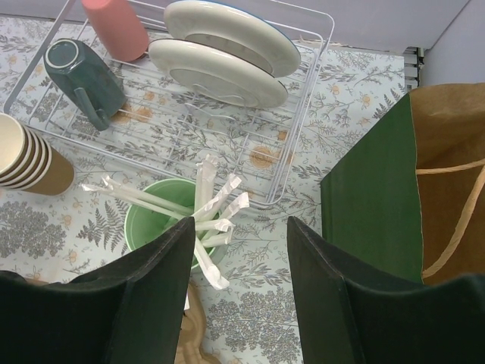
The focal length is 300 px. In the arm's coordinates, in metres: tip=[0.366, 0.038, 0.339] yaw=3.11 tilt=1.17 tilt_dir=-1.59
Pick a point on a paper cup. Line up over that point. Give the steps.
Paper cup: at (12, 136)
Spot straight below the gripper: (245, 260)
Gap right in the image ≈ -0.288 m
Gap up in the image ≈ 0.138 m
Image right, in the arm's axes = (cos(yaw), sin(yaw)) = (cos(3.11), sin(3.11)) = (-1.000, 0.032)
Image up, in the arm's axes = (-sin(yaw), cos(yaw)) = (-0.032, -1.000)
Move = gap right × image right + gap up × image up = -0.288 × (-1.000, 0.032) + 0.138 × (-0.032, -1.000) = (0.284, -0.147) m
Target = tip + move = (0.366, 0.038) + (0.284, -0.147) = (0.650, -0.109) m
Distance to move = √(0.284² + (-0.147)²) = 0.320 m
Lined up already (within 0.02 m)? 0.320 ≥ 0.02, so no
